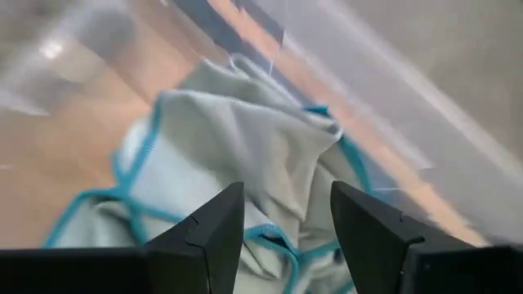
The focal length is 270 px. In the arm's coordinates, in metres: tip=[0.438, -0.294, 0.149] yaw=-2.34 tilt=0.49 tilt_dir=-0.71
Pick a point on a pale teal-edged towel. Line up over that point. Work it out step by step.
Pale teal-edged towel: at (245, 163)
Where the gripper would land: (285, 190)
Gap right in the image: about -0.025 m
Gap up in the image: about 0.015 m
Image right, in the arm's axes = (cos(yaw), sin(yaw)) = (cos(-2.34), sin(-2.34)) = (-0.696, -0.718)
Image up, in the arm's axes = (-sin(yaw), cos(yaw)) = (0.718, -0.696)
Move = gap right * image right + gap up * image up = -0.025 * (-0.696, -0.718) + 0.015 * (0.718, -0.696) = (0.028, 0.008) m
Goal = tip + move = (0.438, -0.294) + (0.028, 0.008) = (0.466, -0.286) m
Distance to move = sqrt(0.028^2 + 0.008^2) = 0.029 m
Lined up before the move (within 0.02 m)? 0.029 >= 0.02, so no
